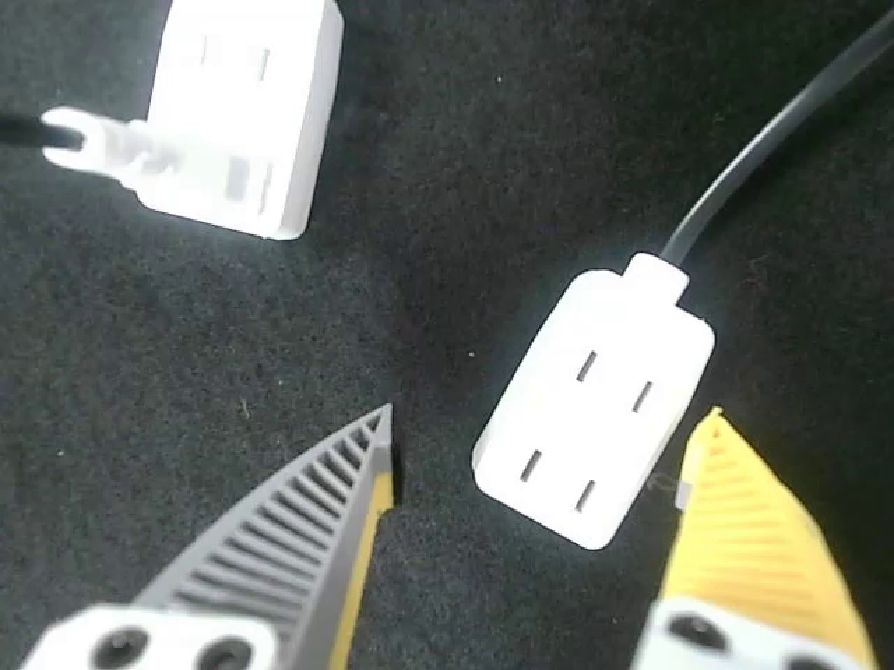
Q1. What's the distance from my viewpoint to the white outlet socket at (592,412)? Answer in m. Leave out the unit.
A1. 0.118

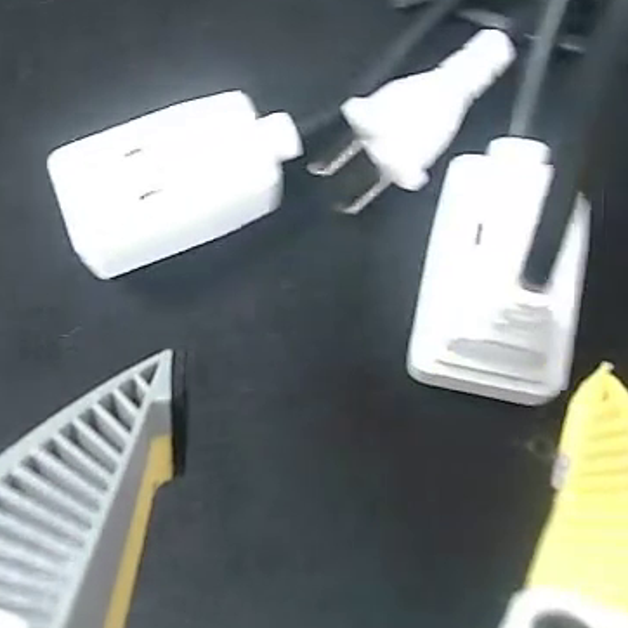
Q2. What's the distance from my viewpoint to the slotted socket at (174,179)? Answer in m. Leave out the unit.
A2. 0.174

